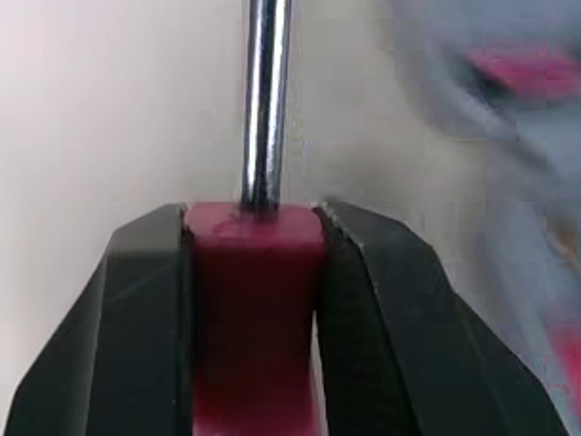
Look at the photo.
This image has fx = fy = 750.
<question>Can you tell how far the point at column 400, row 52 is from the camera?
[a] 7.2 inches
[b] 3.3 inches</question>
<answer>a</answer>
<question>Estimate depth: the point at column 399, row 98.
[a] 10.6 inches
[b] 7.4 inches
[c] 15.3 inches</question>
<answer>b</answer>
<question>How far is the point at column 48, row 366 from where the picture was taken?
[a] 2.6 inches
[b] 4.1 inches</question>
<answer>a</answer>
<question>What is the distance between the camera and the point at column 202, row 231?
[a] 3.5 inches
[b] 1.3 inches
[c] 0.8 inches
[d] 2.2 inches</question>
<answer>a</answer>
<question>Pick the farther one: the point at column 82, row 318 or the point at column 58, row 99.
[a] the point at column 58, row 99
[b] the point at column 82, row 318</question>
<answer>a</answer>
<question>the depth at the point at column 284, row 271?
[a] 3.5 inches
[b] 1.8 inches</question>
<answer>a</answer>
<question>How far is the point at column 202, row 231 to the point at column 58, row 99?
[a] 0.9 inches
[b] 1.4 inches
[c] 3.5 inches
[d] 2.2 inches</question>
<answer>c</answer>
